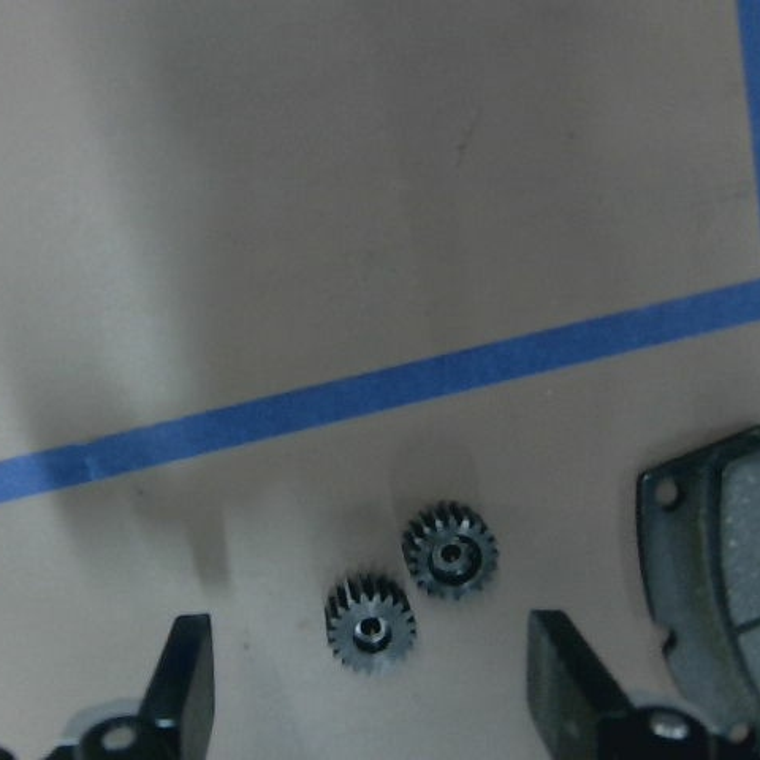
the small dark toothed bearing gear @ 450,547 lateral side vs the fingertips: Right.
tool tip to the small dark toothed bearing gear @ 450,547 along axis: 2.0 cm.
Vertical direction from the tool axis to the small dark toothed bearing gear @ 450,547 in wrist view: Up.
